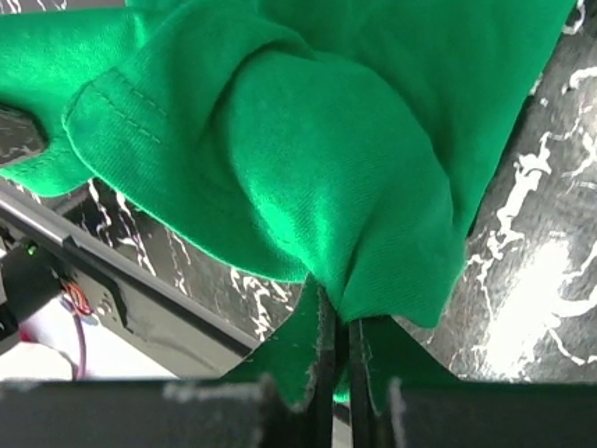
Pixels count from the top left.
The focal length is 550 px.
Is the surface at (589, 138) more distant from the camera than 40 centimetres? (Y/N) N
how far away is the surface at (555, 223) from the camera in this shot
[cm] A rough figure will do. 20 centimetres
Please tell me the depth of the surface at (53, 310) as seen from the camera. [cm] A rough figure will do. 71 centimetres
